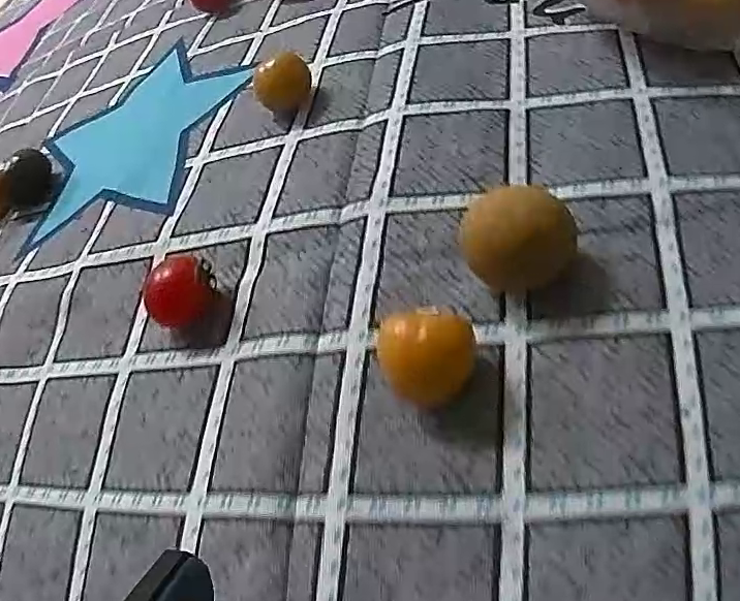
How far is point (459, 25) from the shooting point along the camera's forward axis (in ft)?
0.75

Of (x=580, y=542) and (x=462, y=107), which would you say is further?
(x=462, y=107)

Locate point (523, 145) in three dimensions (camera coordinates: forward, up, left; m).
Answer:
(0.181, 0.047, -0.044)

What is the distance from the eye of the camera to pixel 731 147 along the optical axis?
15.8 cm

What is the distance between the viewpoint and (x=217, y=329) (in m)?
0.18

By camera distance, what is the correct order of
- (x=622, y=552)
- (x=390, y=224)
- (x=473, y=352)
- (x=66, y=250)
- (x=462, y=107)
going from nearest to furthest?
(x=622, y=552) → (x=473, y=352) → (x=390, y=224) → (x=462, y=107) → (x=66, y=250)

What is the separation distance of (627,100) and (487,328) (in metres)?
0.09

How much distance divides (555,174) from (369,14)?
0.13 meters

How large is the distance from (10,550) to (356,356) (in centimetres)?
12.5

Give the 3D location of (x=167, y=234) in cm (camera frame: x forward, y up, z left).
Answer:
(21.1, 2.3, 7.0)

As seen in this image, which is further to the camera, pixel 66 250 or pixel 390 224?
pixel 66 250

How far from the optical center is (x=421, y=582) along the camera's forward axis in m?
0.12

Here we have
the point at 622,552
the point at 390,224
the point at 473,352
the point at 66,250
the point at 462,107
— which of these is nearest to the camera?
the point at 622,552

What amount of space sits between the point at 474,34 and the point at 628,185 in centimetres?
9.7

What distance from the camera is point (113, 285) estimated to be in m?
0.21

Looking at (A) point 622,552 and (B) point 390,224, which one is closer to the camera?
(A) point 622,552

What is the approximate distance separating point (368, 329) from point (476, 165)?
6.0 cm

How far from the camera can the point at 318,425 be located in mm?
150

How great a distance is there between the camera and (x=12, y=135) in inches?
12.76

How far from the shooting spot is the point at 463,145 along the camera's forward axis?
0.616ft

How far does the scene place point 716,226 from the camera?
5.71 inches

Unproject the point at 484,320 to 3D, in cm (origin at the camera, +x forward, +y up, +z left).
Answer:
(15.2, -0.5, -2.7)

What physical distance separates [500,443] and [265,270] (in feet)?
0.29
